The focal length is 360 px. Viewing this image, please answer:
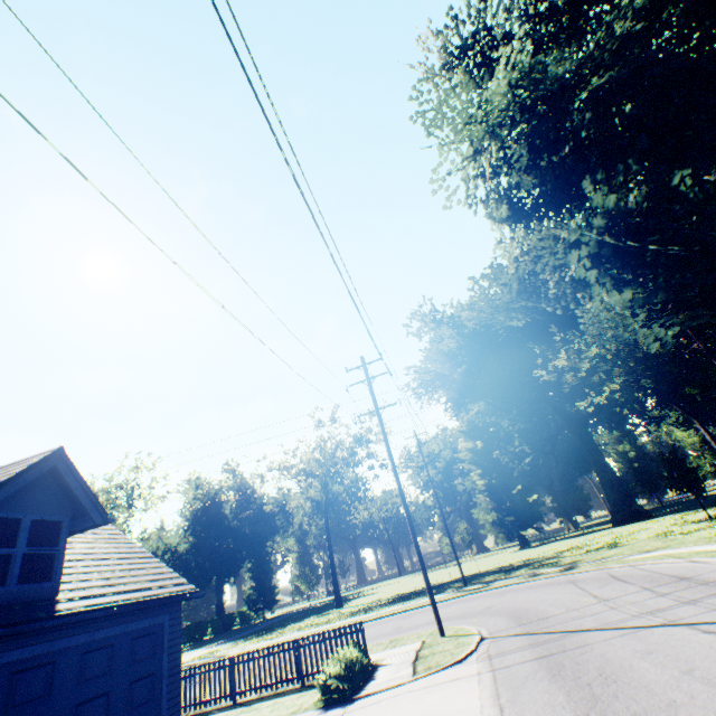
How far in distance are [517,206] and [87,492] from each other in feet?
80.8

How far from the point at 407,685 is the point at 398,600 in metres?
24.4

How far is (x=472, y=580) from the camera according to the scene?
2928 centimetres

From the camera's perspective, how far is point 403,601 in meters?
27.8

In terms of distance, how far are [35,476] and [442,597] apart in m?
23.1

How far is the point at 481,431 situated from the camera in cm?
6178

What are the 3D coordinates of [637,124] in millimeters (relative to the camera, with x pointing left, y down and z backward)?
(-13096, -10944, -16797)

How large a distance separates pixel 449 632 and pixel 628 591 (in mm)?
6239

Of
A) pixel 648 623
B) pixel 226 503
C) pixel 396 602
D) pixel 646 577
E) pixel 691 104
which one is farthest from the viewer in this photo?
pixel 226 503

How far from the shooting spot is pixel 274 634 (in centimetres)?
3042

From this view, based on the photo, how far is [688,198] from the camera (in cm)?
1465

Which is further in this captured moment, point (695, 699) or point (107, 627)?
point (107, 627)

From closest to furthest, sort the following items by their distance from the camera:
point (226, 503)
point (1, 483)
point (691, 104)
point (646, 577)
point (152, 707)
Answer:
1. point (1, 483)
2. point (152, 707)
3. point (646, 577)
4. point (691, 104)
5. point (226, 503)

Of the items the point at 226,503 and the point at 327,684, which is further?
the point at 226,503

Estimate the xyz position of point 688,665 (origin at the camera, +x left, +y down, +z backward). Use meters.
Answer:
(-5.67, 5.27, -6.14)

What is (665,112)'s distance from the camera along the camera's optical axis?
53.8 ft

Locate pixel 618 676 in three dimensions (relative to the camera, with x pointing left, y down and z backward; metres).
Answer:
(-4.67, 5.72, -6.43)

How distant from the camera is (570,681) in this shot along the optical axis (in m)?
6.73

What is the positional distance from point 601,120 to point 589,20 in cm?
476

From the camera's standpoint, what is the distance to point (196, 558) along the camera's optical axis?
5734cm

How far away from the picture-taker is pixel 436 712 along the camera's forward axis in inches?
275

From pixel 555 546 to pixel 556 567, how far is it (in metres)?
21.5

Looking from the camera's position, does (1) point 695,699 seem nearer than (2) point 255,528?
Yes
